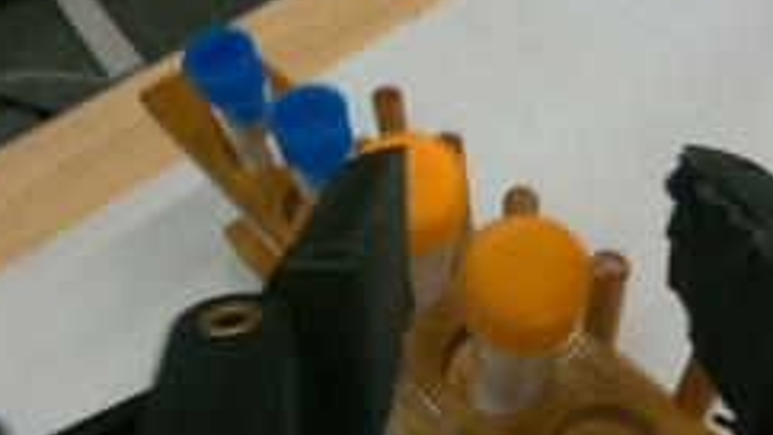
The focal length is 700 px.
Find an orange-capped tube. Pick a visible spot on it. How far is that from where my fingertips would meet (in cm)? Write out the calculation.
Where the fingertips would meet: at (538, 226), depth ≈ 11.4 cm
Orange-capped tube: at (522, 279), depth ≈ 10.9 cm
Forward = object depth - fingertip depth = 10.9 - 11.4 = -0.5 cm
Right of the fingertips ≈ -0.3 cm
Down from the fingertips ≈ 0.8 cm
Total distance = sqrt(forward^2 + right^2 + down^2) = sqrt((-0.5)^2 + (-0.3)^2 + 0.8^2) = 1.0 cm
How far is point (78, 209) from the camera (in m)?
0.32
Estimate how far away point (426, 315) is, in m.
0.15
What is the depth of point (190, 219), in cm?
28.3
